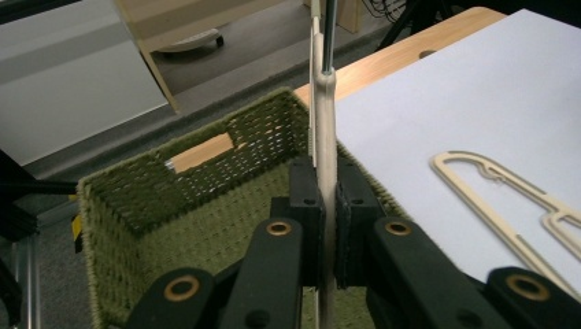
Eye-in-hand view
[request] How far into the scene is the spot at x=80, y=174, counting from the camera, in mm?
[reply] 1325 millimeters
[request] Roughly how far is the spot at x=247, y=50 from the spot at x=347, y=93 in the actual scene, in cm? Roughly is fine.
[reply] 140 centimeters
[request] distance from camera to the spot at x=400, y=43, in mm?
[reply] 643 millimeters
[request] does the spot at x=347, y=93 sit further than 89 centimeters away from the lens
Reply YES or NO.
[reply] NO
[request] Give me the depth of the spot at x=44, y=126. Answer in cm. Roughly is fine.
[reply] 120 centimeters
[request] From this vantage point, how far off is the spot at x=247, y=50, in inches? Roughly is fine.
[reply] 70 inches
